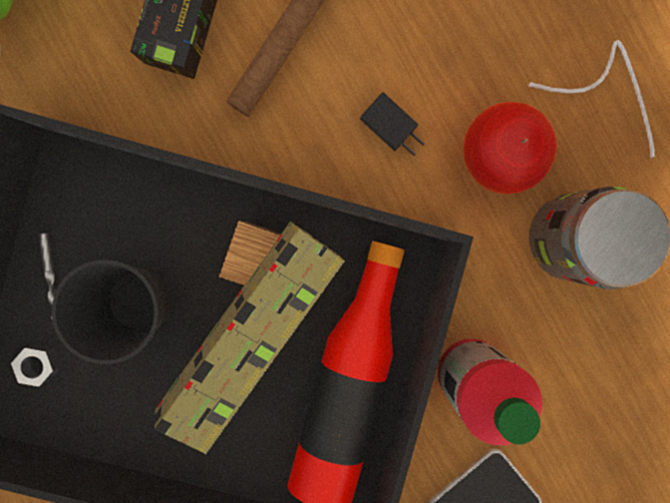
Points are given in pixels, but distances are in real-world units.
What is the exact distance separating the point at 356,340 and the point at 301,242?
0.331 ft

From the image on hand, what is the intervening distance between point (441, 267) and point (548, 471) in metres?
0.227

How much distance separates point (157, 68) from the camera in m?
0.543

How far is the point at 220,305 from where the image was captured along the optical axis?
54.7 cm

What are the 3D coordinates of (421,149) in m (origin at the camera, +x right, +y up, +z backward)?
(0.082, 0.097, -0.544)

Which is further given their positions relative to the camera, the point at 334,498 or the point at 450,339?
the point at 450,339

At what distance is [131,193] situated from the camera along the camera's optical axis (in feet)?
1.785

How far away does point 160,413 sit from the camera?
471mm

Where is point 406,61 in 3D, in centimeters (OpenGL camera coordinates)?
(6.7, 17.9, -54.1)

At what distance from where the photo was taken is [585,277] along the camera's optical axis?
45.8 cm

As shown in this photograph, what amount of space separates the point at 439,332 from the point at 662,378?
25.2 cm

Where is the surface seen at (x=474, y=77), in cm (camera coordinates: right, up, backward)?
(13.2, 16.5, -54.1)

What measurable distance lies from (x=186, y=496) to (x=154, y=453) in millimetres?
53

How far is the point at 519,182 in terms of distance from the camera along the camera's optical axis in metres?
0.484

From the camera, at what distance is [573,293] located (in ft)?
1.797

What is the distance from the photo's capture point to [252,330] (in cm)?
46.1

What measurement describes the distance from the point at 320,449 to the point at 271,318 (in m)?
0.125

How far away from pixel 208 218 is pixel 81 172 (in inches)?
4.86

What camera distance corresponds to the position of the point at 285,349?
0.548 metres

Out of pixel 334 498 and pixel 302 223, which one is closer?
pixel 334 498
